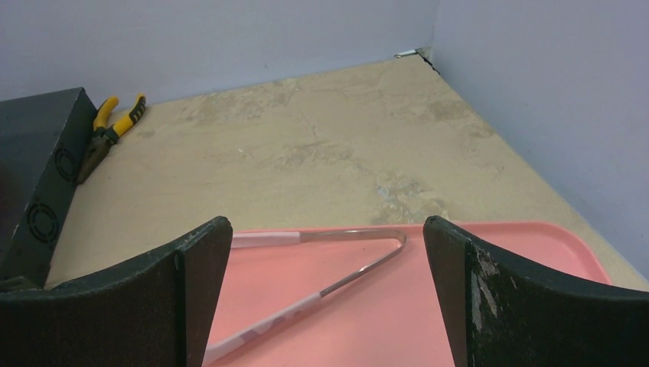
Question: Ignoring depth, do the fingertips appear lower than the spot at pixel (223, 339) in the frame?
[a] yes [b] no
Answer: [b]

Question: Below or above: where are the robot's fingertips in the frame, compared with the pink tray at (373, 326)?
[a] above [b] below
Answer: [a]

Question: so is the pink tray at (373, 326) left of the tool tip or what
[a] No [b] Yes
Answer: [a]

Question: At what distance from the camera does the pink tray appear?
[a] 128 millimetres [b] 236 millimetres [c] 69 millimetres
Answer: [b]

